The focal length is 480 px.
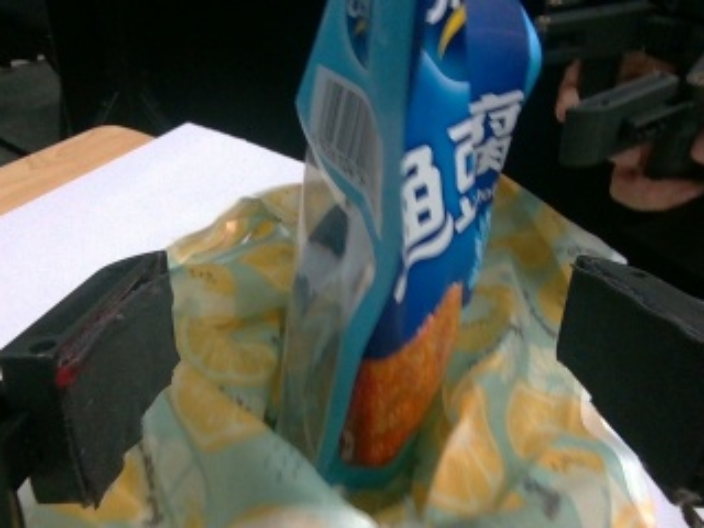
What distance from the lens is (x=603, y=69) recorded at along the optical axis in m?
0.243

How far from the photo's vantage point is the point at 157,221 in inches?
13.40

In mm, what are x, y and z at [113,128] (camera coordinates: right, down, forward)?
(-251, -142, 486)

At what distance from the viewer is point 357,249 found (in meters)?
0.134

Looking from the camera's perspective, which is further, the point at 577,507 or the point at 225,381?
the point at 225,381

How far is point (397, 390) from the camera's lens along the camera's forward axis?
0.507 ft

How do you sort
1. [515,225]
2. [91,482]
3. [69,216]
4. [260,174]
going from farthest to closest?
[260,174] → [69,216] → [515,225] → [91,482]

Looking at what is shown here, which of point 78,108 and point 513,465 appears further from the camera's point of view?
point 78,108

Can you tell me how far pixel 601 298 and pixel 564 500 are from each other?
0.073 m

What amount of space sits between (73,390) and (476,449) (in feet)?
0.438

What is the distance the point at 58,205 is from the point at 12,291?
93 mm

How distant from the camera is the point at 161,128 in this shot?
1.367 metres

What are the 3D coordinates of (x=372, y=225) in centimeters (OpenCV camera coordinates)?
(0.5, -1.0, 12.6)

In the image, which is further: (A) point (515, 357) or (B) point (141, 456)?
(A) point (515, 357)

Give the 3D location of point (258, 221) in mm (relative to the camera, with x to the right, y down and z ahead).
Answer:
(-54, -24, 271)

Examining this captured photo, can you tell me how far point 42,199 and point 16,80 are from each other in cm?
212.3

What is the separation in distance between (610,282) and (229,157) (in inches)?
15.55

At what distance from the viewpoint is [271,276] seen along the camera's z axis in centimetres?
25.3

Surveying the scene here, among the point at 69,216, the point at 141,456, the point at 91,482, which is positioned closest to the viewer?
the point at 91,482

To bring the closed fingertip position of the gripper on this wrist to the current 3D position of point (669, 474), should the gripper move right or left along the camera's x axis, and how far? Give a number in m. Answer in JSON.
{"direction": "right", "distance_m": 0.044}

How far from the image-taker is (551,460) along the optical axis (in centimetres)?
15.5

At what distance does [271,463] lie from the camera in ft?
0.373

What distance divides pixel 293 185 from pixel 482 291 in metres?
0.127

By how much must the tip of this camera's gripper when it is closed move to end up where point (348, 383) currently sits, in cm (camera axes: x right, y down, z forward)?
(-0.4, 2.8, 2.9)

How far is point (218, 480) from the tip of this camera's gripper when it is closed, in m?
0.063

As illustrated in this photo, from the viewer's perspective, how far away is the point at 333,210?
0.483 ft

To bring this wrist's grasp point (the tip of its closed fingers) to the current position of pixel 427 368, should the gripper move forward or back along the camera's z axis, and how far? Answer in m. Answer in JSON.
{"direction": "forward", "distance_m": 0.054}
